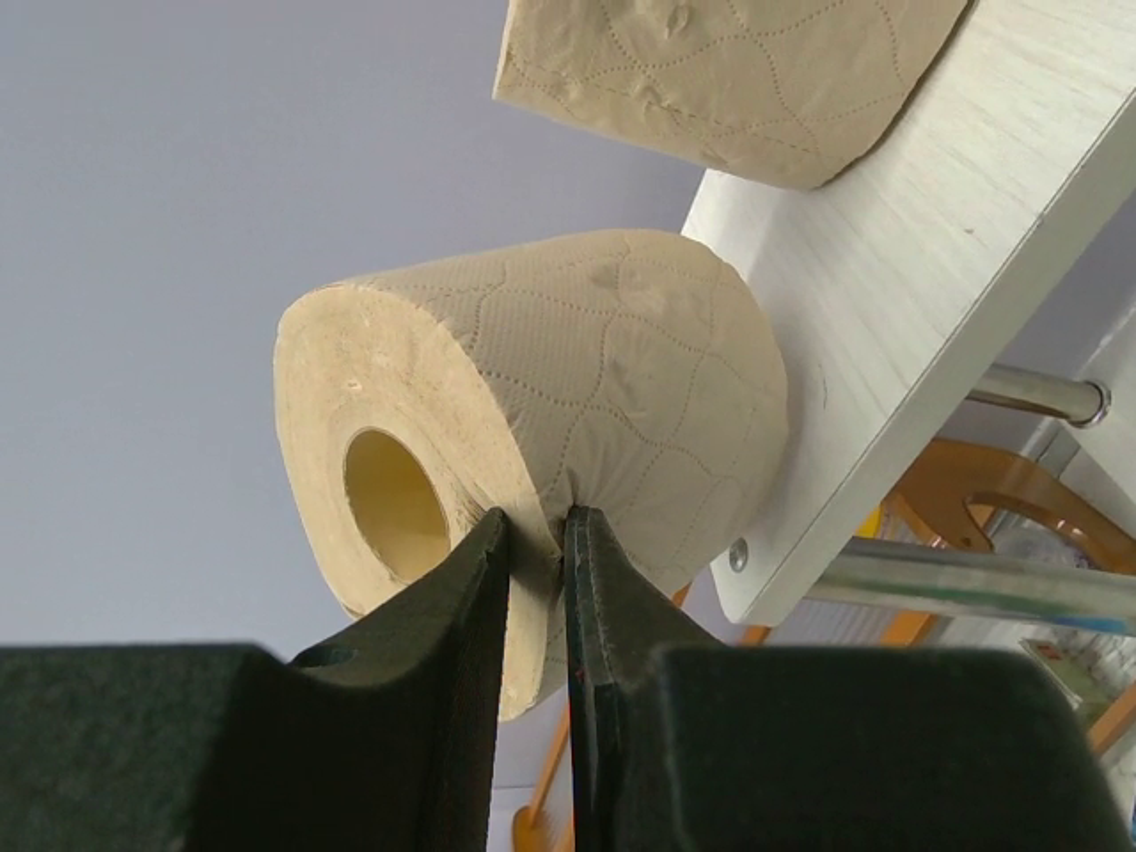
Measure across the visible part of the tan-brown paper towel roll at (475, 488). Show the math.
Physical span: about 13.8 cm
Endpoints: (304, 524), (785, 425)
Span in the image = sqrt((785 - 304)^2 + (524 - 425)^2) = 491 px
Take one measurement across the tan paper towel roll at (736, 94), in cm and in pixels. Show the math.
Physical span: about 11.4 cm
Endpoints: (494, 94), (911, 94)
Span in the image = 911 - 494 = 417 px
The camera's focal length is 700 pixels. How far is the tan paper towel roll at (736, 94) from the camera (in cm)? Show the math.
Distance from the camera = focal length * physical span / span in the image = 700 * 11.4 / 417 = 19.1 cm
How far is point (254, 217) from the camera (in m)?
0.38
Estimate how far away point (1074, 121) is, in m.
0.14
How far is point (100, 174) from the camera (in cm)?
35.6
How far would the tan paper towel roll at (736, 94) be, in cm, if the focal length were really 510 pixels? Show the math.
Distance from the camera = focal length * physical span / span in the image = 510 * 11.4 / 417 = 13.9 cm
